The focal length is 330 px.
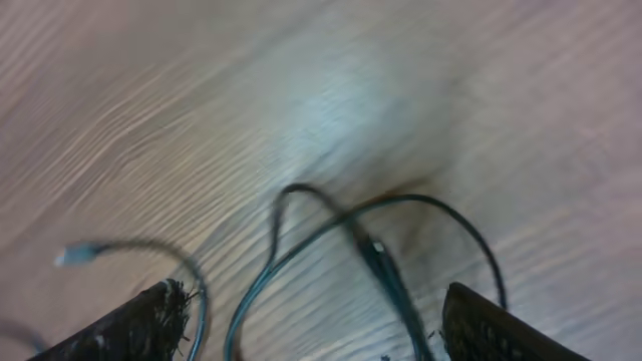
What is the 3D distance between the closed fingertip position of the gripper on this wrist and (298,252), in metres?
0.147

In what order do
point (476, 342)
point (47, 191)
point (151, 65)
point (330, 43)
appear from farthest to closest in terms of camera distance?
1. point (47, 191)
2. point (151, 65)
3. point (330, 43)
4. point (476, 342)

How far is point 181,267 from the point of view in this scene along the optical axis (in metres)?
0.255

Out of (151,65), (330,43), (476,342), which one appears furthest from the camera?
(151,65)

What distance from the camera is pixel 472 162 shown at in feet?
0.715

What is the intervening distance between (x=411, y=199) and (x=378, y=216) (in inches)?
1.01

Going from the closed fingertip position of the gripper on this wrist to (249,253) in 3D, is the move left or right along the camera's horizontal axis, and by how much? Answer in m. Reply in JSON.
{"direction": "left", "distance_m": 0.052}

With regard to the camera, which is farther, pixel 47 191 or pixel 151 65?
pixel 47 191

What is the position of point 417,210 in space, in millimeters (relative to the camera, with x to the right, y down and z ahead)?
(69, 22, 225)

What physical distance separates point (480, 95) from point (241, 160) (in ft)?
0.566

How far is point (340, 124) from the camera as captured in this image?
0.229 meters

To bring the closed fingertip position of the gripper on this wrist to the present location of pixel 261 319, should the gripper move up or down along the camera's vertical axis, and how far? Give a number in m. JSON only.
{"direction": "down", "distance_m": 0.073}

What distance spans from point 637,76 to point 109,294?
0.408m

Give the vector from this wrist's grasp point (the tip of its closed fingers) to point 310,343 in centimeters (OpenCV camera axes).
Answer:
(-0.5, 8.9, 14.8)

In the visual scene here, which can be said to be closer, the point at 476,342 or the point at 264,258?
the point at 476,342

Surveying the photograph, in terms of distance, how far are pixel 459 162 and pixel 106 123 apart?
10.57 inches

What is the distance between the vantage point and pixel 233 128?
0.792 ft

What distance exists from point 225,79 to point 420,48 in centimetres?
14.0

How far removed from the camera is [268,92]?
0.773 ft

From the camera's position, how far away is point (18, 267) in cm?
27.8

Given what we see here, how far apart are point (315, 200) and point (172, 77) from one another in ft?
0.470

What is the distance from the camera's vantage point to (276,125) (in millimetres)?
236

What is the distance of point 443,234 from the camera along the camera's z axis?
0.734 ft

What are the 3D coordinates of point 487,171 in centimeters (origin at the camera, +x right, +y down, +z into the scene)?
(11.3, -0.5, 21.7)

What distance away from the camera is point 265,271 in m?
0.245

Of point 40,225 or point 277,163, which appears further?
point 40,225

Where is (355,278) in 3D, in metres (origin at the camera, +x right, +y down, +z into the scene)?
(0.027, 0.072, 0.235)
